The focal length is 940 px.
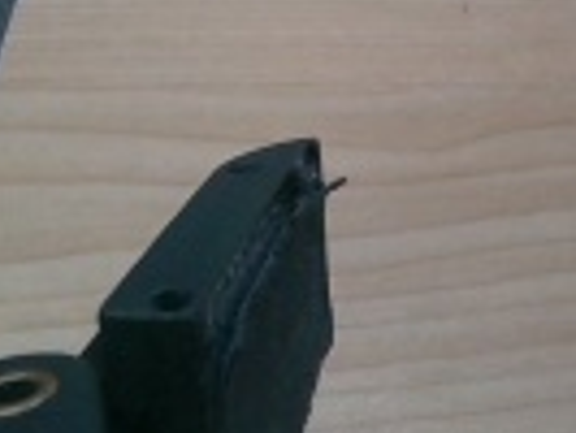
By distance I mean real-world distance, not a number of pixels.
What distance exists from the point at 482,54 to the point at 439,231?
52 millimetres

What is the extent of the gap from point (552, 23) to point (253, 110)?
0.08 metres

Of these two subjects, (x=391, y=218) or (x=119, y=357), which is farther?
(x=391, y=218)

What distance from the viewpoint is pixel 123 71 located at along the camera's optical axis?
0.732ft

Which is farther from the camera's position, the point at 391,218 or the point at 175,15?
the point at 175,15

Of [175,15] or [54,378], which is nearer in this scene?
[54,378]

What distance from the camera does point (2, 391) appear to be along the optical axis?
0.236 ft

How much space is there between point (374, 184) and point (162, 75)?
2.23 inches

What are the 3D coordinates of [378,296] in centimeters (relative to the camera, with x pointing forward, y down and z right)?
(18.5, 1.5, 1.8)

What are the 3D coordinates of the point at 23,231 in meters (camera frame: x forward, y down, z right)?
(0.201, 0.003, -0.050)

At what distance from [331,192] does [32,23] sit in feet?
0.28

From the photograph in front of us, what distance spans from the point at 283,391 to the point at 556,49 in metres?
0.16

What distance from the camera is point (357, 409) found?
172 millimetres

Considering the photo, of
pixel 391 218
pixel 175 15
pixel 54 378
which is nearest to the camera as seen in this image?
pixel 54 378

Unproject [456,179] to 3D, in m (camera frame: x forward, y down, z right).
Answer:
(0.199, -0.008, 0.036)

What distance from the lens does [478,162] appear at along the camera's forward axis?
20.1 cm

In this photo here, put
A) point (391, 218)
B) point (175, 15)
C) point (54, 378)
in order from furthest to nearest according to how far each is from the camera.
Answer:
point (175, 15) → point (391, 218) → point (54, 378)

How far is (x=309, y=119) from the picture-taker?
21.2 cm

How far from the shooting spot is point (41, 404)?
2.73 inches

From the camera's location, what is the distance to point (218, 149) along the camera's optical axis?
0.21 meters

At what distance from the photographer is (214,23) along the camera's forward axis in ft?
0.76

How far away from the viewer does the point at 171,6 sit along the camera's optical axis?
23.5 centimetres
